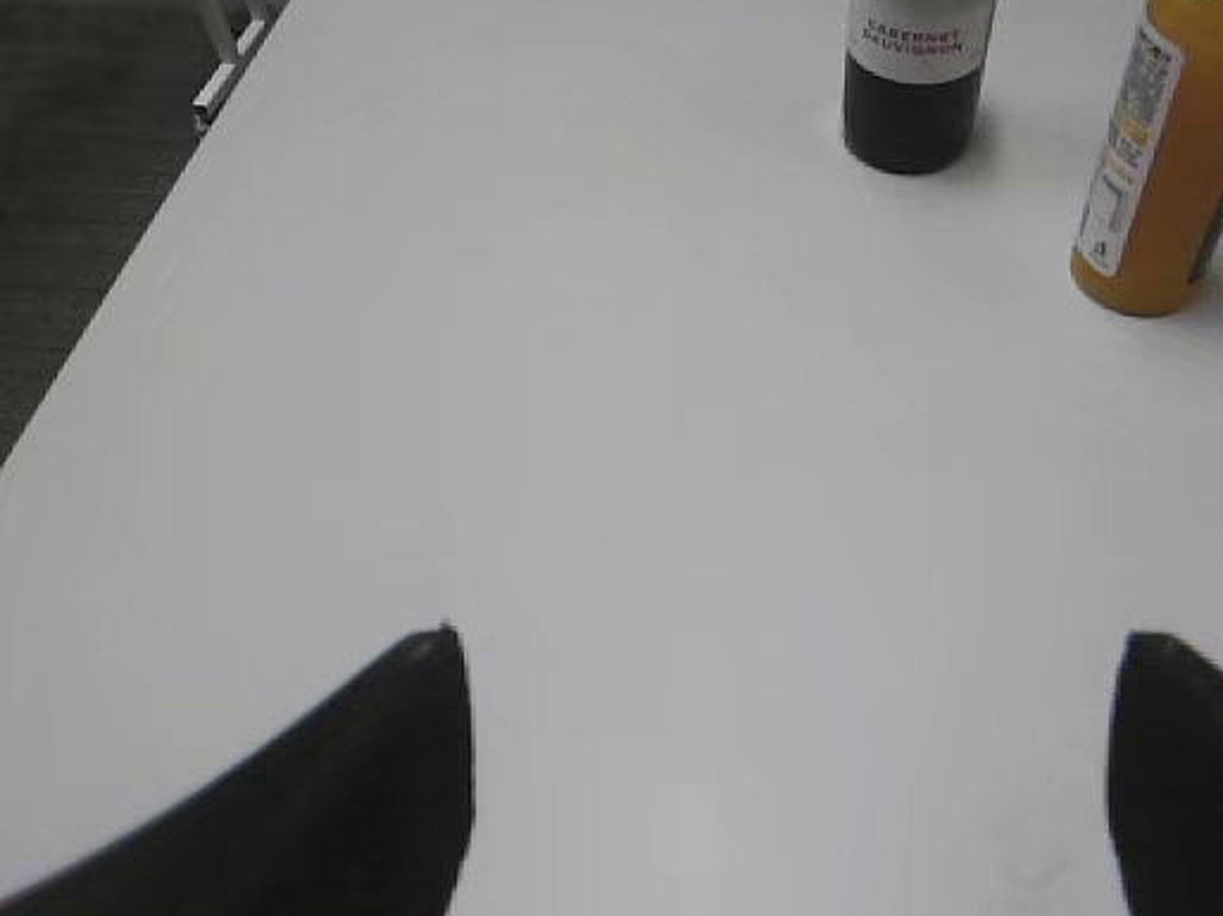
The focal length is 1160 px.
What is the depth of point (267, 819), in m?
0.082
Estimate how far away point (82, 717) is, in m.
0.372
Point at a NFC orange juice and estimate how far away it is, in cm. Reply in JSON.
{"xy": [1190, 108], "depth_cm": 40.3}
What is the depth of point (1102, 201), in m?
0.451
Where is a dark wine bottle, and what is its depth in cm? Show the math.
Position in the image: (936, 13)
Endpoints: (850, 12), (990, 27)
Apparent size = sqrt((990 - 850)**2 + (27 - 12)**2) = 141 px
True size ~ 5.9 cm
Depth = focal length * true size / apparent size = 1160 * 5.9 / 141 = 48.5 cm
